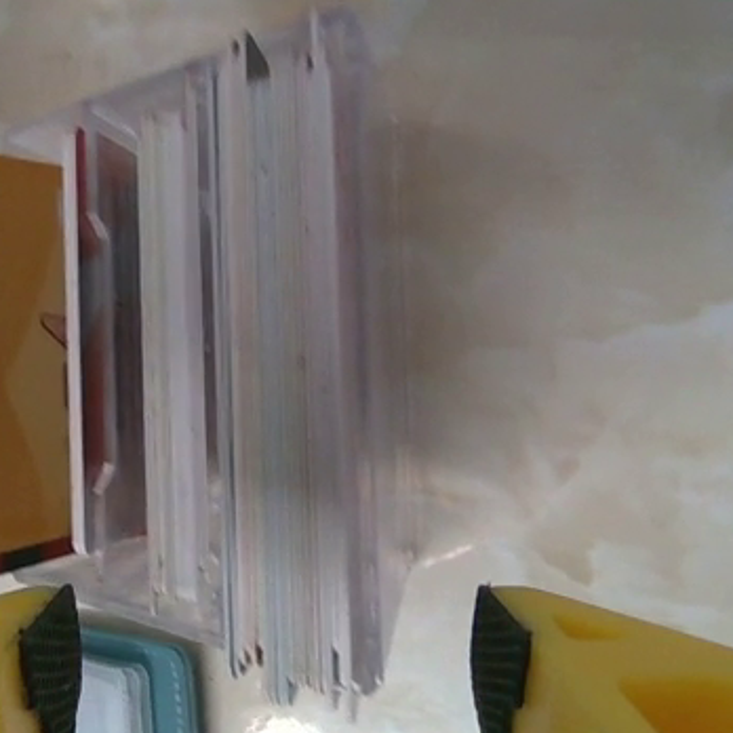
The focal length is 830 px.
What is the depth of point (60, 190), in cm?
18.9
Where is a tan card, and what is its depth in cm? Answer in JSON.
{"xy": [20, 359], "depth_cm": 18.1}
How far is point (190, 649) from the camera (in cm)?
21.7
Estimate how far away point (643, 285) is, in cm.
16.1
